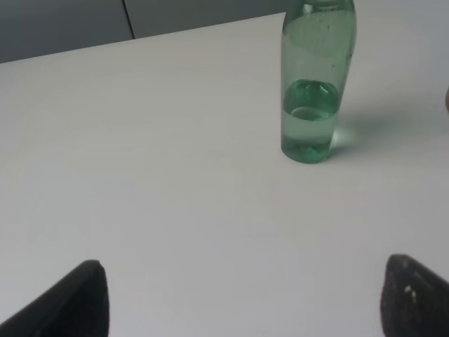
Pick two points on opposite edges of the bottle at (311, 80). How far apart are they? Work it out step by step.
Real size ≈ 5.9 cm
Opposite edges: (281, 80), (345, 82)
Size in pixels = √((345 - 281)² + (82 - 80)²) = 64 px
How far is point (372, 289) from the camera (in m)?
0.384
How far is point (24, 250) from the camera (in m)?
0.433
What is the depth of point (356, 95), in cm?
55.3
